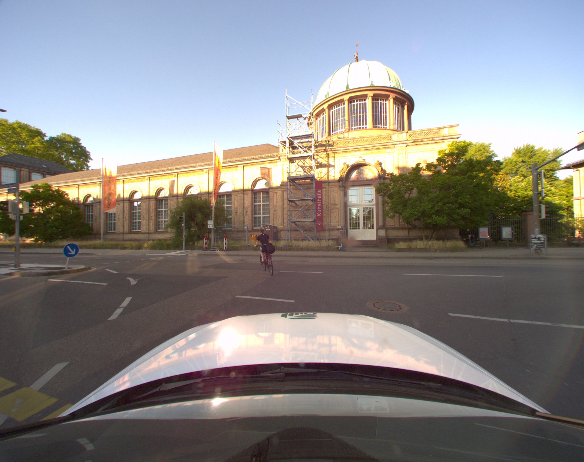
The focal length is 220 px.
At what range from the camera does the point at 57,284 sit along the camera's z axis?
679 centimetres

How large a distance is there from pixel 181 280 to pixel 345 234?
51.7 feet

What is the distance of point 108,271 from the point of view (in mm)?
9051

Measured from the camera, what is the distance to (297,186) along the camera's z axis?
22.7 m

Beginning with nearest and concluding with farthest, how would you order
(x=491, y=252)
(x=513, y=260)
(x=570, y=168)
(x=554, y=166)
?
(x=513, y=260), (x=491, y=252), (x=570, y=168), (x=554, y=166)

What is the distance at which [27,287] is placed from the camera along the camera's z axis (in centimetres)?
638

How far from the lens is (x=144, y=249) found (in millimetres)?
22080

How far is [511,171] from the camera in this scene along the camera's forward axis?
131 feet

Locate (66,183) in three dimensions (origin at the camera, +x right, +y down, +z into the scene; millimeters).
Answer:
(-36313, -7163, 34575)

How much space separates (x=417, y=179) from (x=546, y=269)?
9.33 metres

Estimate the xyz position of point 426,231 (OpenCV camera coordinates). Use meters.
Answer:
(11.75, 0.18, 19.64)

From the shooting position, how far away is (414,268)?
9180mm

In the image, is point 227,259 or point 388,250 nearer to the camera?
point 227,259

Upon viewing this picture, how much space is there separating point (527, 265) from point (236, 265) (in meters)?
13.4

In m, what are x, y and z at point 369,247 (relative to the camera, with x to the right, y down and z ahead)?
(6.61, 1.59, 19.75)

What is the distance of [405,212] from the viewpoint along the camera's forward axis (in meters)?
16.0

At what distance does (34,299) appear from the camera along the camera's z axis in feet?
17.1

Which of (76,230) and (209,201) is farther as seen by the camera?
(76,230)

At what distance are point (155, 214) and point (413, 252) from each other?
31191 millimetres

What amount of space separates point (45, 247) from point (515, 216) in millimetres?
51427

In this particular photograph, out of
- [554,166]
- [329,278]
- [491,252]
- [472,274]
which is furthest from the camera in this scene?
[554,166]

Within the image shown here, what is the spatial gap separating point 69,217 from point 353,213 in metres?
36.2

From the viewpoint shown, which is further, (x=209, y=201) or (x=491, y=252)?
(x=209, y=201)
